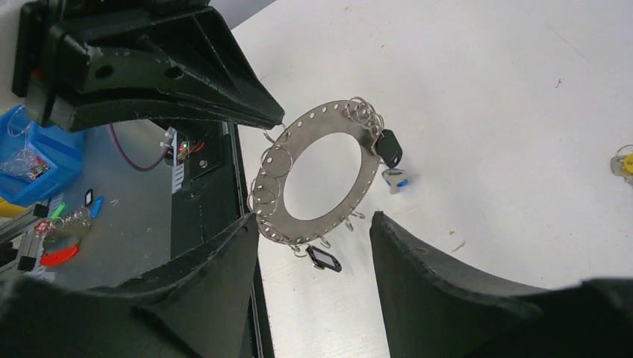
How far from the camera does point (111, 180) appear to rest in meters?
0.67

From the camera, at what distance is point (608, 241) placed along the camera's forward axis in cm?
27.8

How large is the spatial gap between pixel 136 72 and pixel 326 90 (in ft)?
1.26

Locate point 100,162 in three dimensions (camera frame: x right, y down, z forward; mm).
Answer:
(-488, -44, 720)

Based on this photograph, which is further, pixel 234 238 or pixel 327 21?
pixel 327 21

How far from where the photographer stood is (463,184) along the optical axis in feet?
1.16

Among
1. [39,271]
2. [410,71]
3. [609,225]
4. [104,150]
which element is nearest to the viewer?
[609,225]

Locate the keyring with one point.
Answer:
[328,118]

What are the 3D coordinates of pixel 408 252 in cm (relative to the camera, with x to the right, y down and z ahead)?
(2.7, 2.1, 9.5)

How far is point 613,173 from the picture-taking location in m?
0.30

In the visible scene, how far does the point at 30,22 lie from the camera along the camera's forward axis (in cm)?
12.3

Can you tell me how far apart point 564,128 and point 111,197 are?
743 mm

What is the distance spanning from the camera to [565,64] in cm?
35.8

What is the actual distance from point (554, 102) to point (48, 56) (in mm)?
426

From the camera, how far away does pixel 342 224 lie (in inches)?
15.46

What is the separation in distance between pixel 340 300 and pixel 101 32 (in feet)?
1.04

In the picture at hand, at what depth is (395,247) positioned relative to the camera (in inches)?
4.03

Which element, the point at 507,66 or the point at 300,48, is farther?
the point at 300,48
